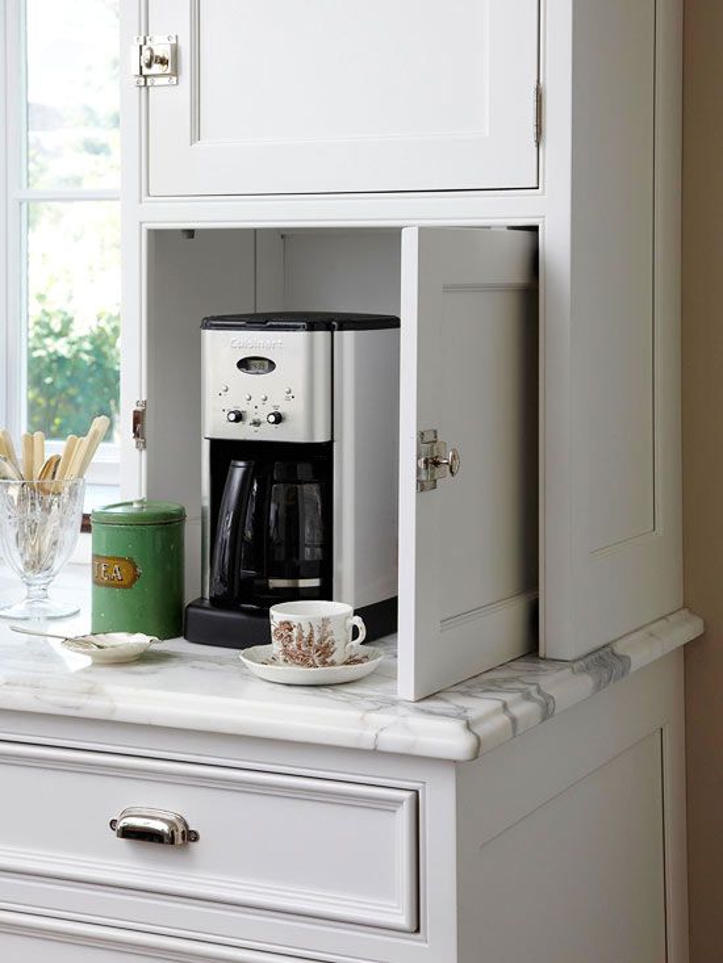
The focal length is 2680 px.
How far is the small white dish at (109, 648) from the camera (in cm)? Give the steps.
Edges: (62, 648), (158, 640)
Actual size: about 10.1 cm
Size in pixels = sqrt((158 - 62)^2 + (648 - 640)^2) = 96 px
Depth = focal length * actual size / size in pixels = 2680 * 10.1 / 96 = 282.0 cm
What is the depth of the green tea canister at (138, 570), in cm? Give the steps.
Edges: (138, 500), (138, 633)
Actual size: about 14.3 cm
Size in pixels = 633 - 500 = 133 px
Depth = focal length * actual size / size in pixels = 2680 * 14.3 / 133 = 288.2 cm
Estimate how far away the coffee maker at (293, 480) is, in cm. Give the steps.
Edges: (266, 313), (264, 644)
Actual size: about 35.5 cm
Size in pixels = sqrt((266 - 264)^2 + (644 - 313)^2) = 331 px
Depth = focal length * actual size / size in pixels = 2680 * 35.5 / 331 = 287.4 cm
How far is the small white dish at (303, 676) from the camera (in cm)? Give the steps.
Edges: (239, 658), (381, 660)
Actual size: about 14.3 cm
Size in pixels = sqrt((381 - 239)^2 + (660 - 658)^2) = 142 px
Depth = focal length * actual size / size in pixels = 2680 * 14.3 / 142 = 269.9 cm
